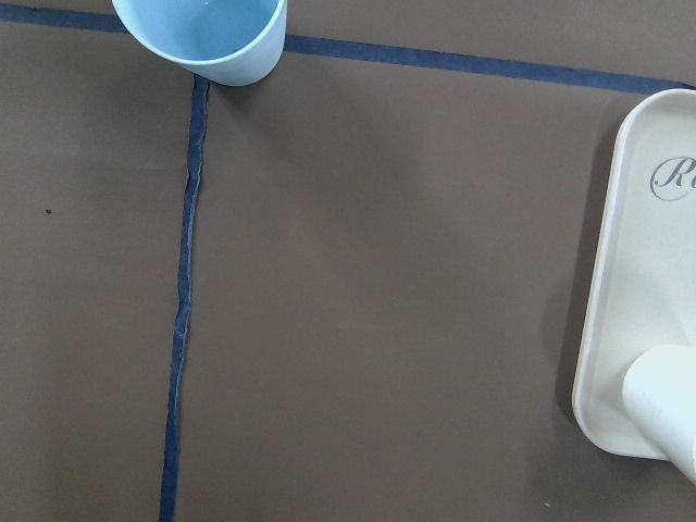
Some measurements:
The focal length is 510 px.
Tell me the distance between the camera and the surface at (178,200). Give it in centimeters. Roughly 30.2 cm from the viewpoint.
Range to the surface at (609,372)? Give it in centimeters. Maybe 31.3 cm.
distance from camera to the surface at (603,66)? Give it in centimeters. The camera is 29.9 cm from the surface at (603,66).
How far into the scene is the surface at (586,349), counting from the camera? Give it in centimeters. Roughly 30.7 cm from the viewpoint.
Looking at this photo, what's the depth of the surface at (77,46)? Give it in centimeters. Roughly 29.3 cm.
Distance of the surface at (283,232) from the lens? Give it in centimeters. The depth is 30.4 cm.
